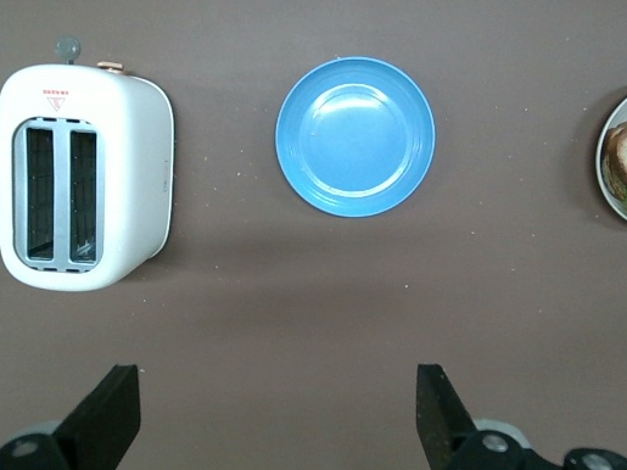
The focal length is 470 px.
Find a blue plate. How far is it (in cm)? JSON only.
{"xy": [356, 127], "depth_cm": 60.2}
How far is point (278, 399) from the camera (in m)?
0.657
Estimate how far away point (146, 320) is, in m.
0.637
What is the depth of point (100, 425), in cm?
12.3
